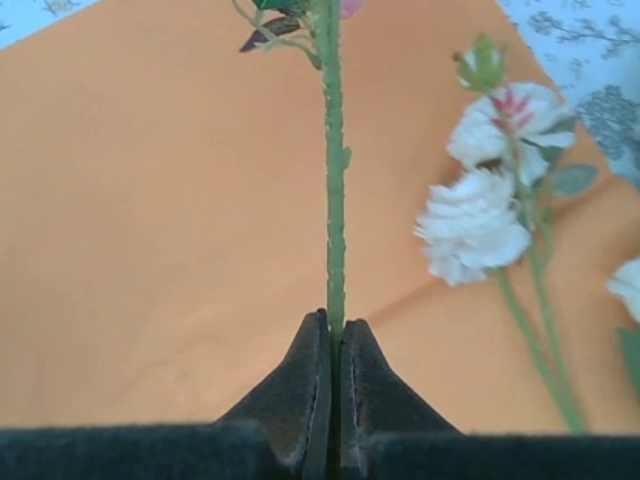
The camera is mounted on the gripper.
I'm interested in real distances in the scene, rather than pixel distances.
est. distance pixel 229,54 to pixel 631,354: 319 millimetres.
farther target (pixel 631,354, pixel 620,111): Pixel 620,111.
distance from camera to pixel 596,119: 397 millimetres.
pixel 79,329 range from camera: 386 millimetres.
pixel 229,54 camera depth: 421 millimetres.
